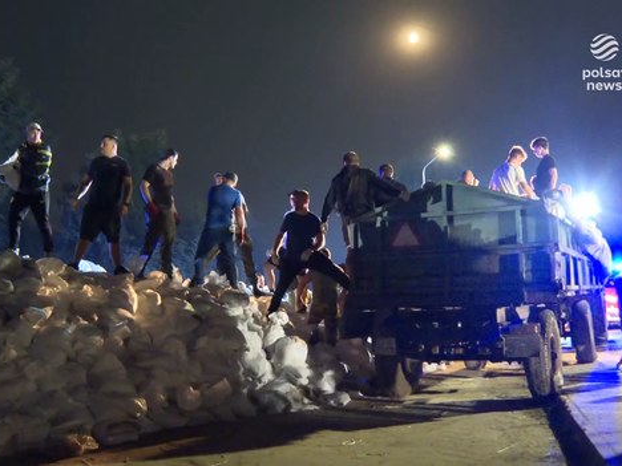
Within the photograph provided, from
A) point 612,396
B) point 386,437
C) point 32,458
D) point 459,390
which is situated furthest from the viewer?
point 459,390

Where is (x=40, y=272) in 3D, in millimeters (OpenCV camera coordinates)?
(-2135, 315, 5702)

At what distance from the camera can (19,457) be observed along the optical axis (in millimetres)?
4739

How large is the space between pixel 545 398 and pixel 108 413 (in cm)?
423

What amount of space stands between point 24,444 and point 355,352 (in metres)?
4.25

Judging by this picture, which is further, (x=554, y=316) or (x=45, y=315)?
(x=554, y=316)

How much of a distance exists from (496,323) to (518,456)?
231cm

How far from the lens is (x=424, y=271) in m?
7.43

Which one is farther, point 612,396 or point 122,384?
point 612,396

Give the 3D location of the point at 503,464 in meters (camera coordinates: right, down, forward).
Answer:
(1.21, 1.46, 4.69)

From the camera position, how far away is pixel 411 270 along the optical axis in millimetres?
7468

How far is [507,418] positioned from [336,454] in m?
1.98

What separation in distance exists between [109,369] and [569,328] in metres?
5.87

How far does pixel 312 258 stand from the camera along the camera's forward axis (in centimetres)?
802

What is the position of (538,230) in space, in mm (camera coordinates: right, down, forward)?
(2150, -25, 7062)

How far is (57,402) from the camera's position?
5071 millimetres

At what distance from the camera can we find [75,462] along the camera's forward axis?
4.72 m

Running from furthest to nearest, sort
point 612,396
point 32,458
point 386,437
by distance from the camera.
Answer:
point 612,396
point 386,437
point 32,458

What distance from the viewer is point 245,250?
915 centimetres

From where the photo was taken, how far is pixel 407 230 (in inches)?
297

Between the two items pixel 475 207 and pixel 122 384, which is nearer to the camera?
pixel 122 384

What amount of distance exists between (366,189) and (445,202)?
3.84 ft

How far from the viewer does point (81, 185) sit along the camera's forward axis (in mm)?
7181
